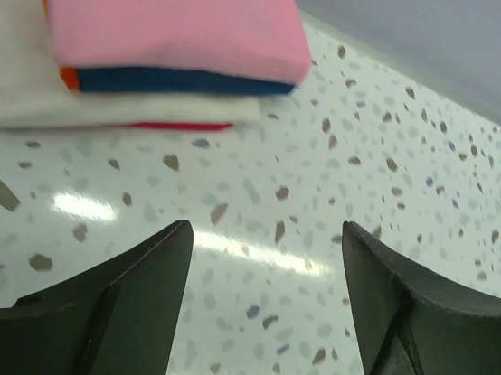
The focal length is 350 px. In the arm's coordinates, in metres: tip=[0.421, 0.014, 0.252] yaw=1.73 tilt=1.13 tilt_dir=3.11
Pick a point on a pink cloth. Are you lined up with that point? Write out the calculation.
Pink cloth: at (216, 11)
Going straight down, the gripper lands at: (186, 248)
Error right in the picture ≈ -0.006 m (as if seen from straight overhead; perspective puts the point's pixel right of the landing spot)
Error up in the picture ≈ 0.192 m
Picture right, in the arm's axes = (cos(yaw), sin(yaw)) = (cos(1.73), sin(1.73)) = (-0.159, 0.987)
Picture up, in the arm's axes = (-sin(yaw), cos(yaw)) = (-0.987, -0.159)
Move = error right · picture right + error up · picture up = -0.006 · (-0.159, 0.987) + 0.192 · (-0.987, -0.159) = (-0.189, -0.036) m
Target = tip + move = (0.421, 0.014) + (-0.189, -0.036) = (0.232, -0.022) m
Distance to move = √((-0.189)² + (-0.036)²) = 0.192 m
Lined up (within 0.02 m)? 0.192 ≥ 0.02, so no
